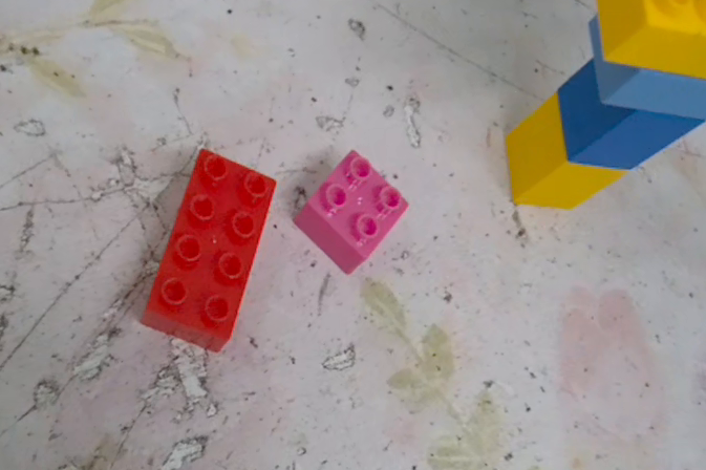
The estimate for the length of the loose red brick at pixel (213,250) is 6.7 centimeters.
